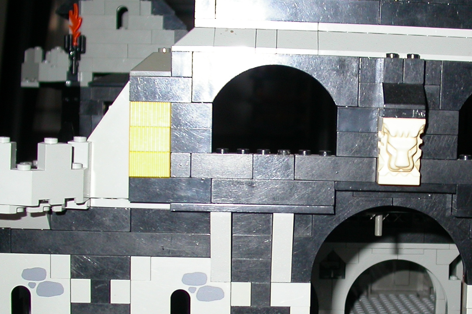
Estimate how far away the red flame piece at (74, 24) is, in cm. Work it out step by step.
Edge pixels: (74, 3), (77, 45)
Physical span ≈ 2.7 cm
Span in pixels = sqrt((77 - 74)^2 + (45 - 3)^2) = 42 px
Focal length ≈ 970 px
Distance = focal length * physical span / span in pixels = 970 * 2.7 / 42 = 62.4 cm
